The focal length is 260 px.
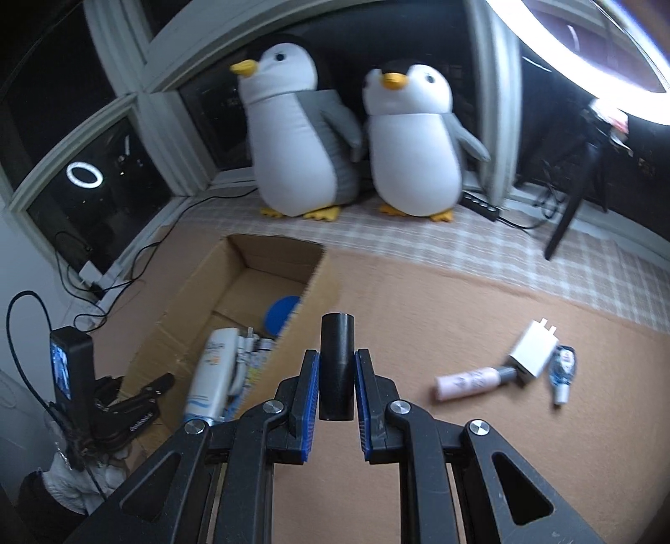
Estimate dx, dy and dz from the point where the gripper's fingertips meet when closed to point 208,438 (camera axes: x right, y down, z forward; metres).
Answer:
(-0.040, 0.008, -0.068)

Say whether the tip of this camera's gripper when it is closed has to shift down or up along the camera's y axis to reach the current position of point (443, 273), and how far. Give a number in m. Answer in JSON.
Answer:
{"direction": "up", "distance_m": 0.056}

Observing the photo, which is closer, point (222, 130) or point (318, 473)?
point (318, 473)

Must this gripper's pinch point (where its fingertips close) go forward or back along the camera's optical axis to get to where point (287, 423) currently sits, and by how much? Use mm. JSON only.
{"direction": "back", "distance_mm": 55}

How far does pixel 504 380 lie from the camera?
0.589 feet

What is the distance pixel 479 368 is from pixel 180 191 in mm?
803

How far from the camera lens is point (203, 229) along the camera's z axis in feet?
1.600

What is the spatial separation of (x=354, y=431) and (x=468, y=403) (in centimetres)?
10.4

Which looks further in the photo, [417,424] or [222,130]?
[222,130]

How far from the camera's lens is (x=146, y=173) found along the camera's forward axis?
520mm

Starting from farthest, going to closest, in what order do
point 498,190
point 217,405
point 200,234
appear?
1. point 200,234
2. point 498,190
3. point 217,405

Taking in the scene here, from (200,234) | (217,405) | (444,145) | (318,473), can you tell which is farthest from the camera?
(200,234)

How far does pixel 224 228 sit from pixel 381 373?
1.318 ft

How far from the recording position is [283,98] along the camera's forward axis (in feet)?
0.867

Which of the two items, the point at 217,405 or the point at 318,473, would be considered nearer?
the point at 318,473

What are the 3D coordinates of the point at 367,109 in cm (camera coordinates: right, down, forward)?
(3.9, -22.8, 26.6)

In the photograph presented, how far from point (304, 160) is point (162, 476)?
36.0 centimetres

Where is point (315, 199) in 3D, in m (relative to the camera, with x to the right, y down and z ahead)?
(-0.031, -0.135, 0.365)

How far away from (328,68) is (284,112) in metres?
0.094

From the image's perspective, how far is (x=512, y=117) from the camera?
0.705 ft

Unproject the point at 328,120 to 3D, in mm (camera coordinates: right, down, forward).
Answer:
(-11, -230, 294)

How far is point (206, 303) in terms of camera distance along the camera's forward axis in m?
0.314

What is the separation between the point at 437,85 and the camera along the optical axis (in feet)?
0.656

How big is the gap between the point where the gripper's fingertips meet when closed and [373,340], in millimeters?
128

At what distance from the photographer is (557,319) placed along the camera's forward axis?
0.664ft

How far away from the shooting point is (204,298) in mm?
311

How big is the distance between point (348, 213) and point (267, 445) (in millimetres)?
365
